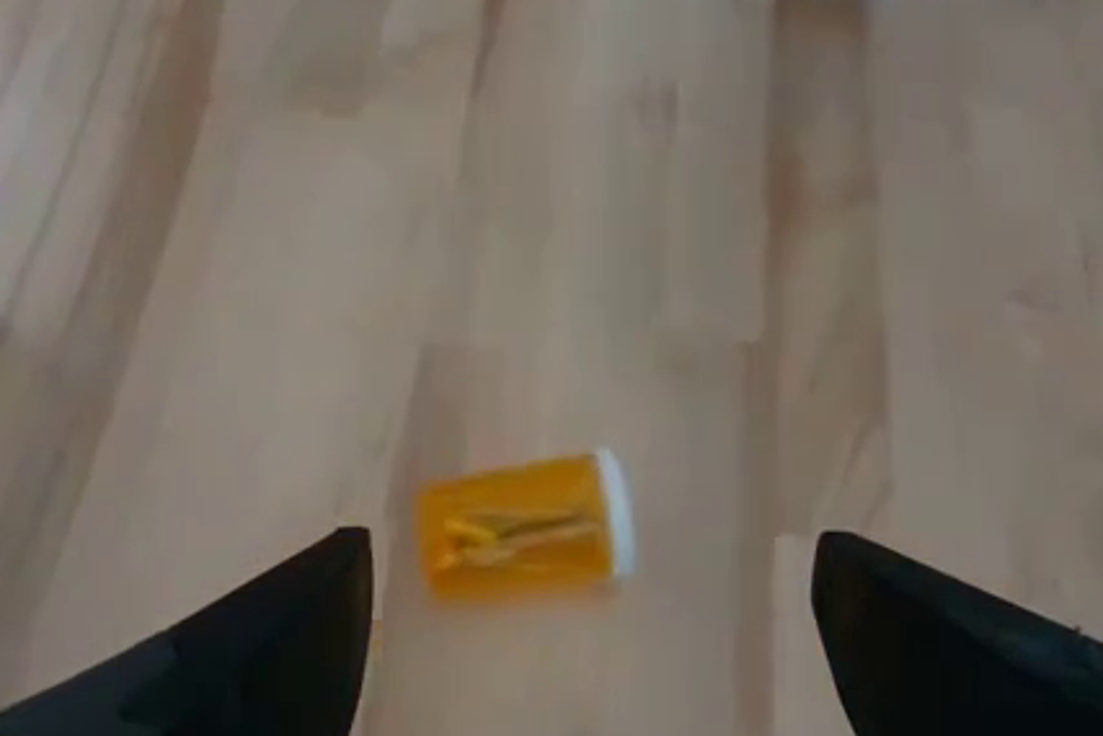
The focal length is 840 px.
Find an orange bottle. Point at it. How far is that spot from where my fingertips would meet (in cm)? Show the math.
Where the fingertips would meet: pixel (610, 577), depth ≈ 11.0 cm
Orange bottle: pixel (530, 525), depth ≈ 26.8 cm
Ahead = object depth - fingertip depth = 26.8 - 11.0 = 15.8 cm
Right of the fingertips ≈ -1.1 cm
Down from the fingertips ≈ 1.1 cm
Straight-line distance = √(ahead² + right² + down²) = √(15.8² + (-1.1)² + 1.1²) = 15.9 cm
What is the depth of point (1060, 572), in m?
0.313
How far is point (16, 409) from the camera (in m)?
0.308
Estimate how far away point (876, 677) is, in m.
0.092
